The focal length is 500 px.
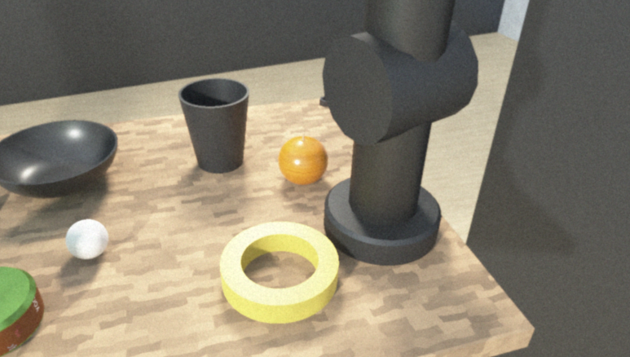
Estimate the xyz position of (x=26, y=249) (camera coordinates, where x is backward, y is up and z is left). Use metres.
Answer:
(-0.523, -0.075, 0.302)

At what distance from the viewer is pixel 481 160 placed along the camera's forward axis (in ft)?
8.019

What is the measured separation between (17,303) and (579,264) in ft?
2.693

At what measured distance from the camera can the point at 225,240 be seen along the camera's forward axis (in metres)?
0.543

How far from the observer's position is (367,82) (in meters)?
0.421

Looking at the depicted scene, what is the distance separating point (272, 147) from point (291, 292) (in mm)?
293

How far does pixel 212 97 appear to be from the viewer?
2.160ft

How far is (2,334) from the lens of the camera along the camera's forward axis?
0.404 meters

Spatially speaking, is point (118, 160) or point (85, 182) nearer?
point (85, 182)

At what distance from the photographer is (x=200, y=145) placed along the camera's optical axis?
622mm

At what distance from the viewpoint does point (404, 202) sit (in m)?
0.504

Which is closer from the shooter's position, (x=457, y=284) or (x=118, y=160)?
(x=457, y=284)

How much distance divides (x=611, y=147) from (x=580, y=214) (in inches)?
5.24

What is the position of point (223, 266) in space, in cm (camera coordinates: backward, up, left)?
(-47.8, -8.4, 8.7)

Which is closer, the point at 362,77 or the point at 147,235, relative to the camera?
the point at 362,77

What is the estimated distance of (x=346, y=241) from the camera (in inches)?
20.23

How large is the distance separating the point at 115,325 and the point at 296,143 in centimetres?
28.2

